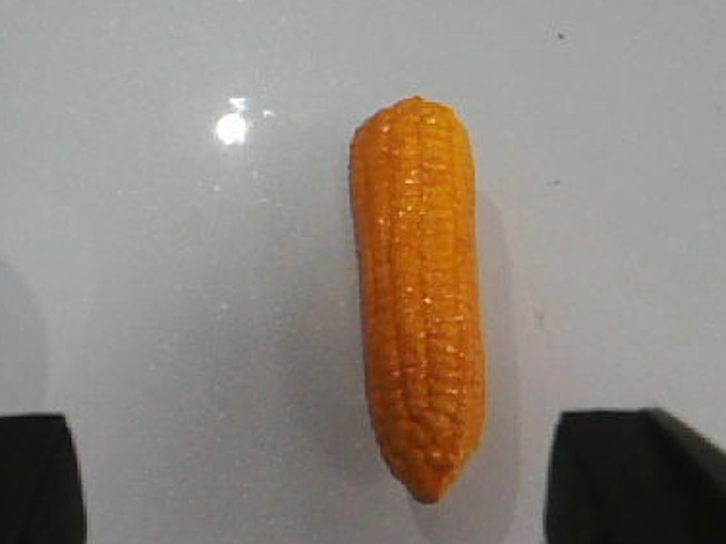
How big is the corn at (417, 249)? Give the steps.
Real size: about 13.3 cm
Edges: (406, 99), (436, 498)
Apparent size = sqrt((436 - 406)^2 + (498 - 99)^2) = 400 px
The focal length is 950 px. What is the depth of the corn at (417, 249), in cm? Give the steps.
Depth = focal length * real size / apparent size = 950 * 13.3 / 400 = 31.6 cm
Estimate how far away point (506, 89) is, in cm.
37.5
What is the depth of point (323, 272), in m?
0.358
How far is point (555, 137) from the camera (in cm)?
36.3
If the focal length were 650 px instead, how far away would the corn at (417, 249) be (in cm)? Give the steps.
Depth = focal length * real size / apparent size = 650 * 13.3 / 400 = 21.6 cm
